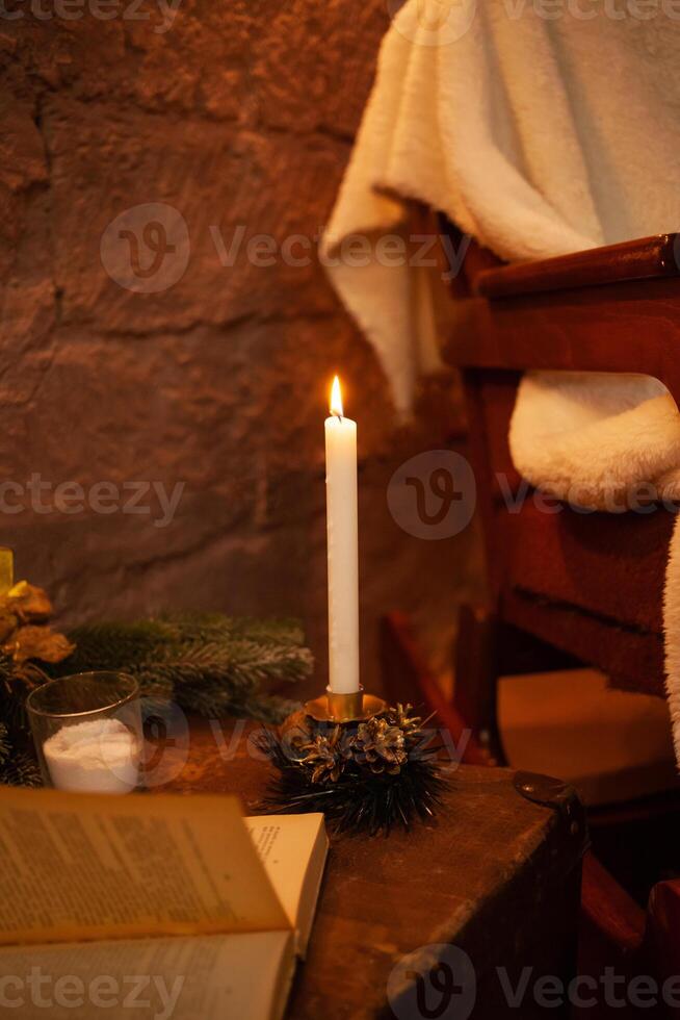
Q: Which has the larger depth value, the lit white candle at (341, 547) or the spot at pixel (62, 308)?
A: The spot at pixel (62, 308)
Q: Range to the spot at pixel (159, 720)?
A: About 1.114 m
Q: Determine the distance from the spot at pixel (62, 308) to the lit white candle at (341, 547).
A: About 0.545 m
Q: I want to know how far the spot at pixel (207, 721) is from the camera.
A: About 1.128 m
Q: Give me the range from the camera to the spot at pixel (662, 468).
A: About 1.036 m
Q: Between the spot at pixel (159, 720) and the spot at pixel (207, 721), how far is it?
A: About 0.041 m
